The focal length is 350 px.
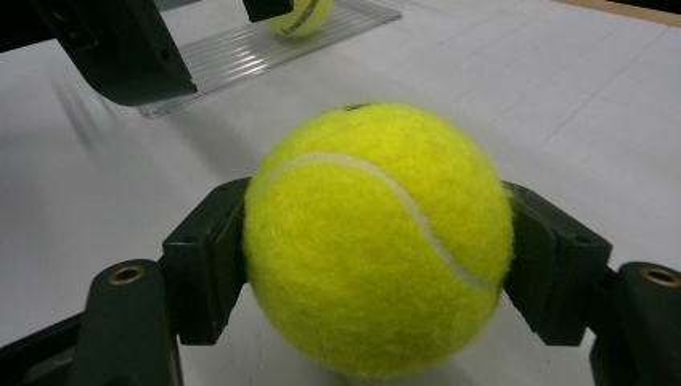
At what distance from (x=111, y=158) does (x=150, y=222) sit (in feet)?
0.206

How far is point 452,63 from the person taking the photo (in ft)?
0.849

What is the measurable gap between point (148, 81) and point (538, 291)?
96mm

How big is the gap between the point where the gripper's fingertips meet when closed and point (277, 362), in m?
0.059

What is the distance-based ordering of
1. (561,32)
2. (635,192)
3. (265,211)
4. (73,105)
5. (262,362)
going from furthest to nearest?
(561,32) → (73,105) → (635,192) → (262,362) → (265,211)

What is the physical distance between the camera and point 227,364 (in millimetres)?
118

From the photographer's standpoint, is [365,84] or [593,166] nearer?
[593,166]

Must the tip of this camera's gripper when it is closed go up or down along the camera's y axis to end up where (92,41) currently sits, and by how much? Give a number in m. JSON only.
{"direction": "up", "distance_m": 0.038}

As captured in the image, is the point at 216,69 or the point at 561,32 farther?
the point at 561,32

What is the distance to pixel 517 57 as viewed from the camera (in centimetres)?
26.2

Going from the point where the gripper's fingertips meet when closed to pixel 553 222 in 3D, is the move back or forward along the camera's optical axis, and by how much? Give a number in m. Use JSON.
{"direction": "back", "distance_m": 0.044}

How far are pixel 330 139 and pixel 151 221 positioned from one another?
0.453 ft

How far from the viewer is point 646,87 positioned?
225mm

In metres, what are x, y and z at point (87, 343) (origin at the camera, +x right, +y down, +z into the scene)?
(-0.034, 0.020, 0.046)

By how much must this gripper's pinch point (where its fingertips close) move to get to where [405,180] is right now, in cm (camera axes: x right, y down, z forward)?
(0.1, -0.8, -6.0)

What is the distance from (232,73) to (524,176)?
0.211 meters

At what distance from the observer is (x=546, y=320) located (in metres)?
0.068

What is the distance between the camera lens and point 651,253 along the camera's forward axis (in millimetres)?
141

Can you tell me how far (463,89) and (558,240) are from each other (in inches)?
7.51

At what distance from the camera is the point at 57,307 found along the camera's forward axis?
13.4cm

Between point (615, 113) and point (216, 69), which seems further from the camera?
point (216, 69)

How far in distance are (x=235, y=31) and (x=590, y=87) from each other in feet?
0.936

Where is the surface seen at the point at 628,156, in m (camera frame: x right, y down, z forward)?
(0.151, -0.019, 0.181)

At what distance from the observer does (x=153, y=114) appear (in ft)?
0.741

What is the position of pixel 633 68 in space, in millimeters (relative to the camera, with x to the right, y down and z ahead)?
(206, -87, 243)

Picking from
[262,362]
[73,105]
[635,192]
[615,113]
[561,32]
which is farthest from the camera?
[561,32]

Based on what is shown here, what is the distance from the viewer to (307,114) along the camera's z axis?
22.0 centimetres
